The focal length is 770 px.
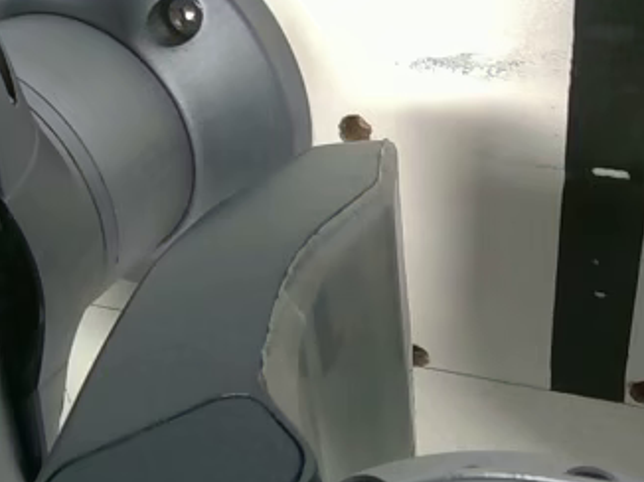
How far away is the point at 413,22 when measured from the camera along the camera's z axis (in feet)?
0.568

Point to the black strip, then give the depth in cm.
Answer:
[623,81], 16.2 cm

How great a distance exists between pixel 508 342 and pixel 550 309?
0.017 meters

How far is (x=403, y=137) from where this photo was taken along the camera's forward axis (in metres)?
0.189

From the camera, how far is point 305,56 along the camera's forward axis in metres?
0.188

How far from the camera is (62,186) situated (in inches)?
5.72

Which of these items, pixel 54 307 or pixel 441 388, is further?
pixel 441 388

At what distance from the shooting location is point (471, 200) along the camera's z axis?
7.50 inches

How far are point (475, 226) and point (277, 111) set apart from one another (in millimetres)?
57

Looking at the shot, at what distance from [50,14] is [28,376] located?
83mm

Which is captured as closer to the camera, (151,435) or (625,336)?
(151,435)

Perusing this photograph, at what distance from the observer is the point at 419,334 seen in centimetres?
21.8

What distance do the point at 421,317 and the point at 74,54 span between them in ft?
0.366

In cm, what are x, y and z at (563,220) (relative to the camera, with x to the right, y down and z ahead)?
(5.9, -0.5, 18.4)

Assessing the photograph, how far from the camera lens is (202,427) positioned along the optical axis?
2.87 inches

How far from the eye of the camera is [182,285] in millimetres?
90

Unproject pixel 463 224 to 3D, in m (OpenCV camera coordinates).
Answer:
(0.036, -0.004, 0.195)
